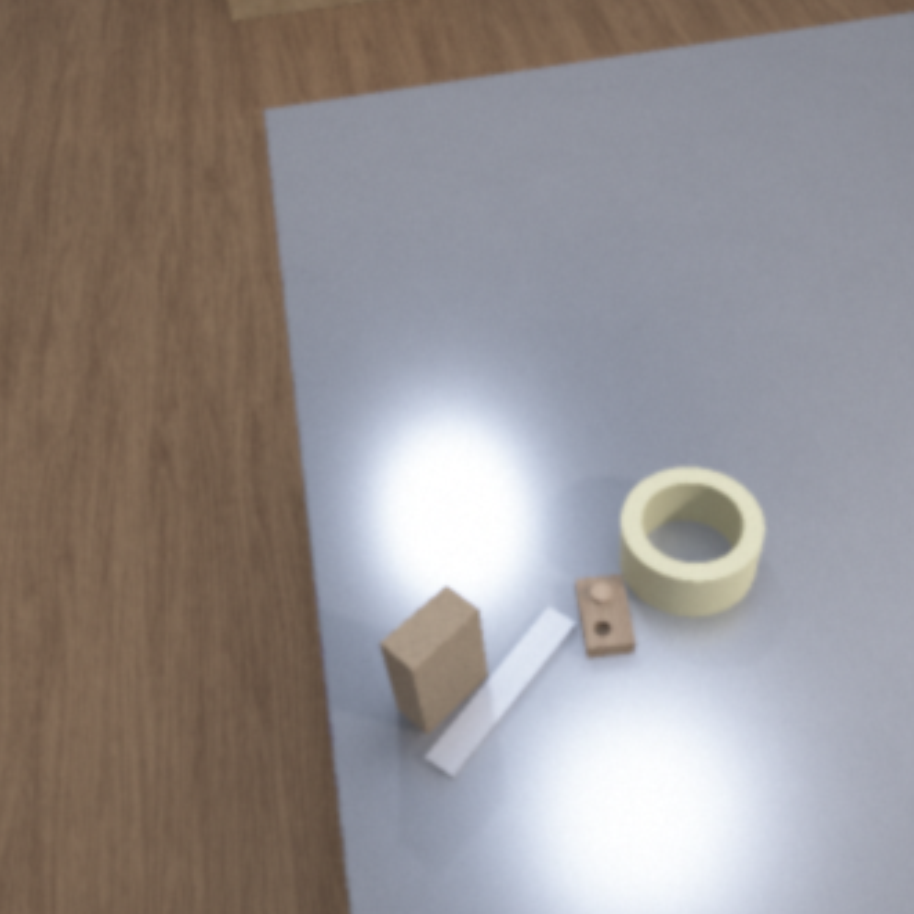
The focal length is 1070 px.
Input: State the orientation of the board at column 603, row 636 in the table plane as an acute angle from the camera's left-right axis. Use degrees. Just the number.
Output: 86
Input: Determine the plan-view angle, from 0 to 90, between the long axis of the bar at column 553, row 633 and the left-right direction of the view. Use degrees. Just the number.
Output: 52
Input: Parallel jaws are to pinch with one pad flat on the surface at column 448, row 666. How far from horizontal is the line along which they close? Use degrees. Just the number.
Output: 0
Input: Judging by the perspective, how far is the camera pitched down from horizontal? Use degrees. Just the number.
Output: 49
